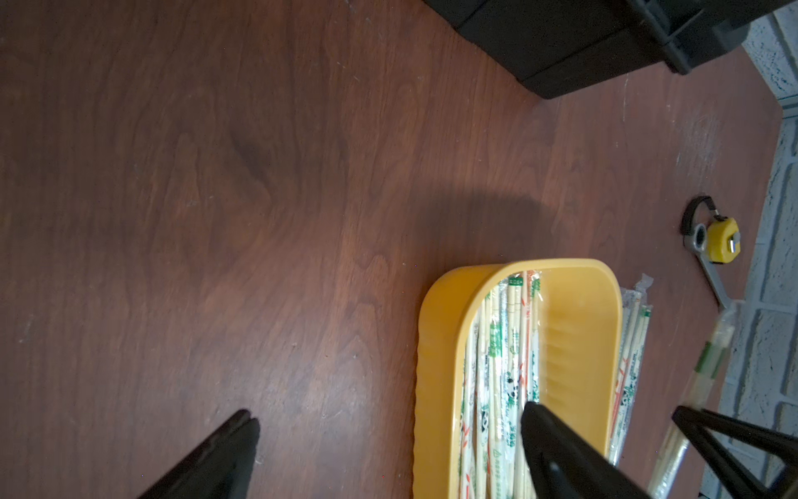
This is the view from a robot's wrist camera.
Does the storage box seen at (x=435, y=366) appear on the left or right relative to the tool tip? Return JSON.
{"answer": "right"}
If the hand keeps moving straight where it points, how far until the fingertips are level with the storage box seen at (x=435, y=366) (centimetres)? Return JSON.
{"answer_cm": 7.0}
